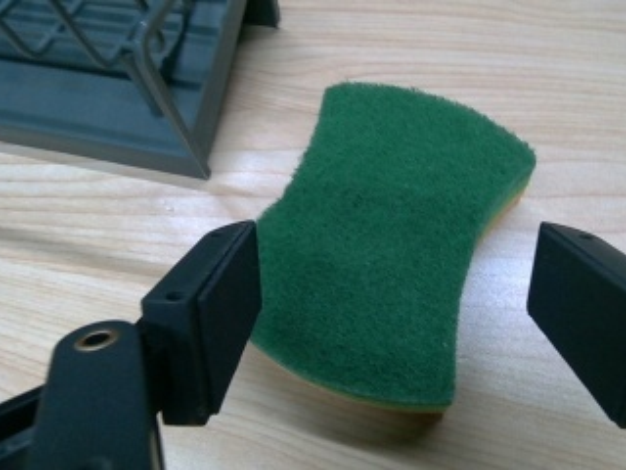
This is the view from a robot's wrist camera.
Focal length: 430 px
### To grasp the green sponge seen at (x=413, y=169), what opening width is needed in centimeters?
approximately 5.9 cm

### How far is the green sponge seen at (x=413, y=169) from where the picture was taken in centimeters?
approximately 13.2 cm

